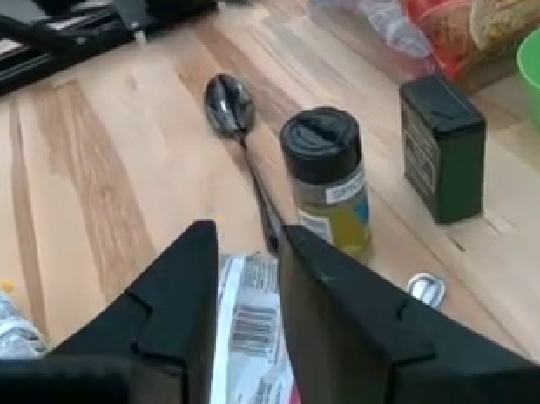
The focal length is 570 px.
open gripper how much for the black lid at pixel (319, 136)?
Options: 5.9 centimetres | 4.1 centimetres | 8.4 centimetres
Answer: 4.1 centimetres
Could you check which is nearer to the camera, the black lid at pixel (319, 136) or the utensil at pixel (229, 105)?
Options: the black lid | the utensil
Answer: the black lid
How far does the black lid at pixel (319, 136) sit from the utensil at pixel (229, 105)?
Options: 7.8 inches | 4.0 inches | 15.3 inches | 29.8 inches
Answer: 7.8 inches
